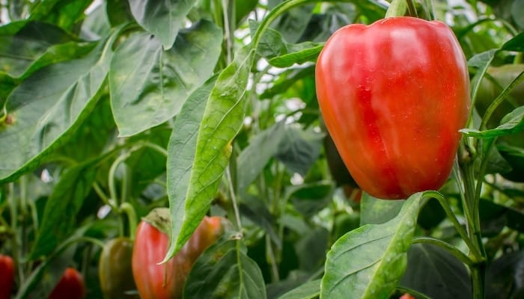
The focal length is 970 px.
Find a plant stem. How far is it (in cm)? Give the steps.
Pixel: (445, 247)
Edge pixels: (413, 238), (473, 262)
Size in pixels = sqrt((473 - 413)^2 + (262 - 238)^2) = 65 px
Real size: about 3.7 cm
Depth = focal length * real size / size in pixels = 970 * 3.7 / 65 = 55.2 cm
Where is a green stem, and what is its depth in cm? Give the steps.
Pixel: (456, 224)
Edge pixels: (433, 191), (480, 259)
Size in pixels = sqrt((480 - 433)^2 + (259 - 191)^2) = 83 px
Real size: about 4.7 cm
Depth = focal length * real size / size in pixels = 970 * 4.7 / 83 = 54.9 cm
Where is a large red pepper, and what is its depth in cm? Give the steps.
Pixel: (395, 102)
Edge pixels: (385, 19), (406, 196)
Size in pixels = sqrt((406 - 385)^2 + (196 - 19)^2) = 178 px
Real size: about 9.5 cm
Depth = focal length * real size / size in pixels = 970 * 9.5 / 178 = 51.8 cm
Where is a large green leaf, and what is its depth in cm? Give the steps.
Pixel: (211, 148)
Edge pixels: (166, 259), (248, 45)
Size in pixels = sqrt((248 - 166)^2 + (259 - 45)^2) = 229 px
Real size: about 12.3 cm
Depth = focal length * real size / size in pixels = 970 * 12.3 / 229 = 52.1 cm
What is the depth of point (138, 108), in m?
0.615
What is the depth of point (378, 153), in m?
0.521
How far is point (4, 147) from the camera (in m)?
0.640
